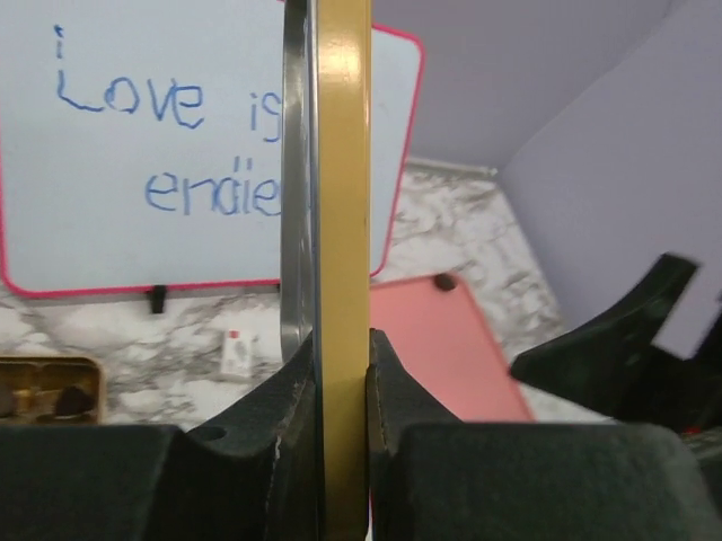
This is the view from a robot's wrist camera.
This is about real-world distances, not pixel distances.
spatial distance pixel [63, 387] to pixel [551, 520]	0.472 metres
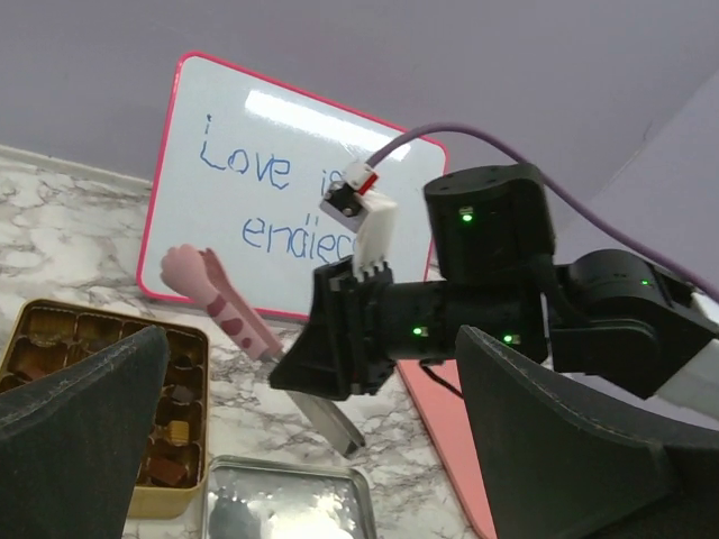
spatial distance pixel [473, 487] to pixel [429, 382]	0.160 metres
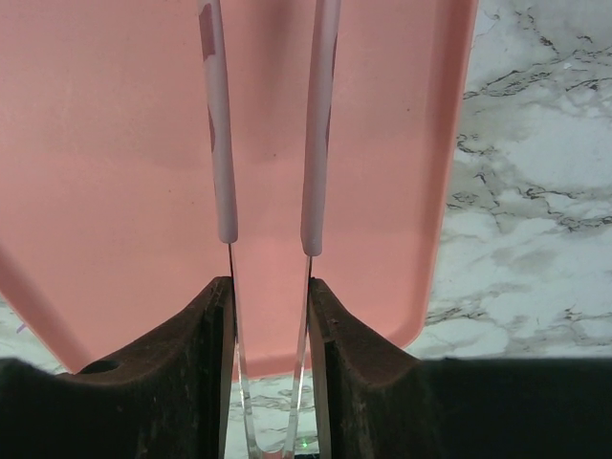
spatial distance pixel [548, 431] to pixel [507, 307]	0.284 metres
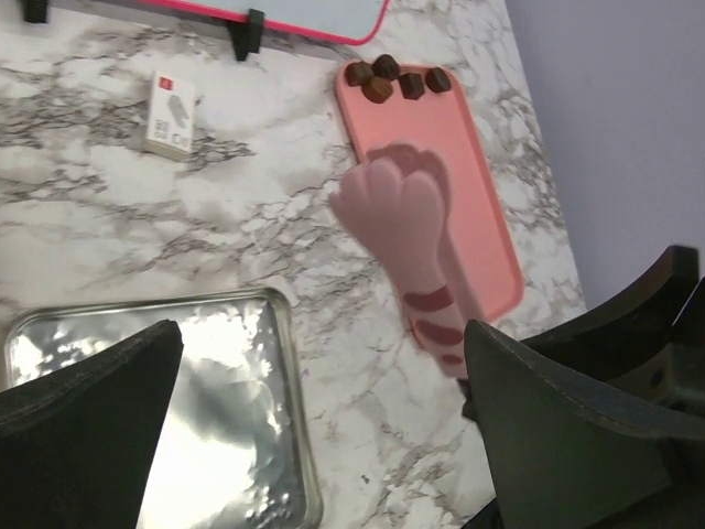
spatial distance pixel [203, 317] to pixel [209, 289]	0.022 metres
